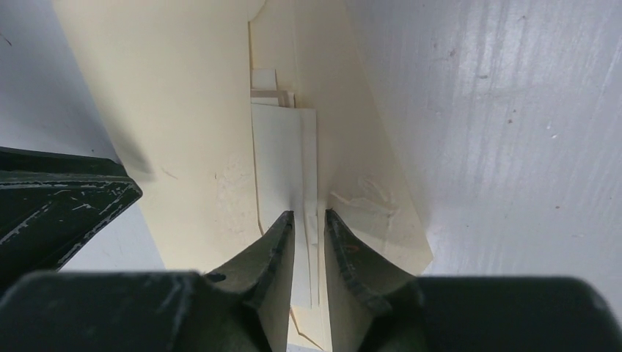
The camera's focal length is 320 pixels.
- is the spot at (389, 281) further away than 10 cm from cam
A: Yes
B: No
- B
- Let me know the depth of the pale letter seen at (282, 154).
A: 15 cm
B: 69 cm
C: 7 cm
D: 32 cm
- A
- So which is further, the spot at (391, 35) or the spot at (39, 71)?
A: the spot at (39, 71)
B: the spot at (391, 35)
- A
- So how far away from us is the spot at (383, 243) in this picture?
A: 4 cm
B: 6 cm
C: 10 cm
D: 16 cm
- D
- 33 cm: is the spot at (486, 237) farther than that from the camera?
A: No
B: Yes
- A
